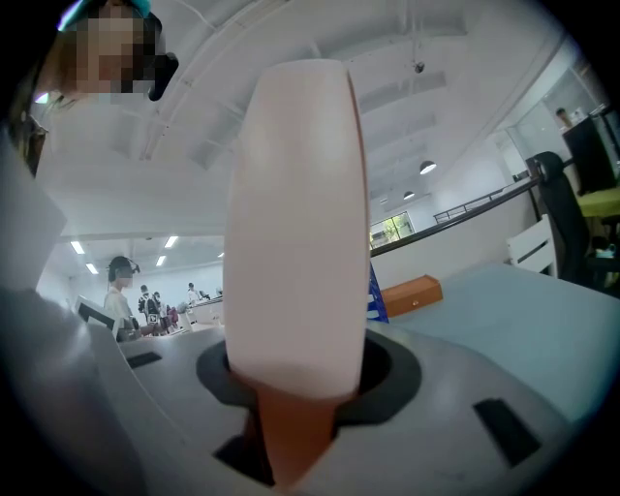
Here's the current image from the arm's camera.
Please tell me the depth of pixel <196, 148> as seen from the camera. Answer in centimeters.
201.9 cm
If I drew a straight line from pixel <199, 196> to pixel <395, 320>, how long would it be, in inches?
133.3 in
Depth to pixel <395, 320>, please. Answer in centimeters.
48.0 cm
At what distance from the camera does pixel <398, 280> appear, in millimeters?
679 mm
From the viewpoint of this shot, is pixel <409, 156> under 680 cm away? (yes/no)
Yes
